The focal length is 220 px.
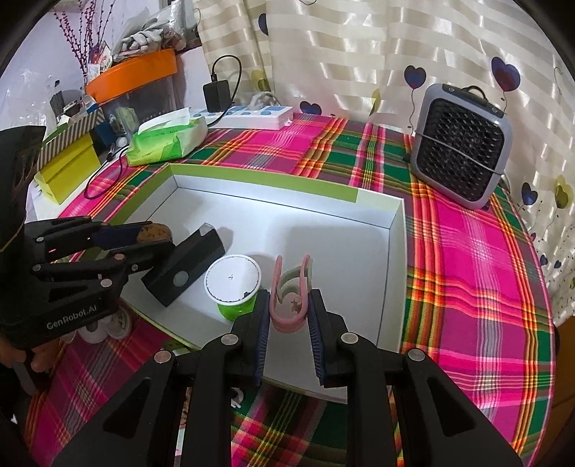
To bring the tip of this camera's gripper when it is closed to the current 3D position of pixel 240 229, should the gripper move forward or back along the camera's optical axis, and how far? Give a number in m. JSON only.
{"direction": "forward", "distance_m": 0.060}

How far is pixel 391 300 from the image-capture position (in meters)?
0.125

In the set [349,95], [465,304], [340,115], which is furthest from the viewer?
[340,115]

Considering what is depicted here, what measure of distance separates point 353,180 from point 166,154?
0.266 metres

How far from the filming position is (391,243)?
0.531 feet

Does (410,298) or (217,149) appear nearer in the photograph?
(410,298)

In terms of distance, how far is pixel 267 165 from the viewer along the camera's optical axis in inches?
10.36

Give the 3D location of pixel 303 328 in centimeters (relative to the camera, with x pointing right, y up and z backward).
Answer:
(1.1, -5.5, -13.2)

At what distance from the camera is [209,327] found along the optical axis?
133 mm

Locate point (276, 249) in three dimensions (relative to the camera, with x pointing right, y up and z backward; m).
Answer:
(-0.007, -0.007, -0.173)

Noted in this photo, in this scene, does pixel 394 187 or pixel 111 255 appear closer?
pixel 111 255

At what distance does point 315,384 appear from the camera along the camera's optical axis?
109 millimetres

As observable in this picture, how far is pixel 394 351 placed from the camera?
8.9cm

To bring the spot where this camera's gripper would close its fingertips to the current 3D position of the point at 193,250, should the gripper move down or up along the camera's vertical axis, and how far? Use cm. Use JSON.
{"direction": "up", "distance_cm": 3.0}

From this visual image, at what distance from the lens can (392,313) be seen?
0.377ft

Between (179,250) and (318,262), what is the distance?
0.335 feet

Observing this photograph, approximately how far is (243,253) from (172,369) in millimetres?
119

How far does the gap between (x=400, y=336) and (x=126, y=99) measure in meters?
0.622

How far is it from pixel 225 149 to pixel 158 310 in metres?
0.247

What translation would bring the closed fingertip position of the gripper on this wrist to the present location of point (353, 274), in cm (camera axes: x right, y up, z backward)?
(4.8, 1.2, -2.6)

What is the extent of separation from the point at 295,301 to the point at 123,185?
32.4 cm

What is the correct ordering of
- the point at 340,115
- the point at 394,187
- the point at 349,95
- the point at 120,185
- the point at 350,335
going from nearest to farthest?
the point at 350,335, the point at 394,187, the point at 120,185, the point at 349,95, the point at 340,115

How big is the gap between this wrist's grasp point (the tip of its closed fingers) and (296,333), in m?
0.022

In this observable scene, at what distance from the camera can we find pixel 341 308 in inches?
5.47

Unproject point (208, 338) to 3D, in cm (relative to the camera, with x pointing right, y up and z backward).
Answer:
(-5.0, -6.3, -12.8)

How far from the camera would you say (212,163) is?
0.278 metres

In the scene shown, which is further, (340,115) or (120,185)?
(340,115)
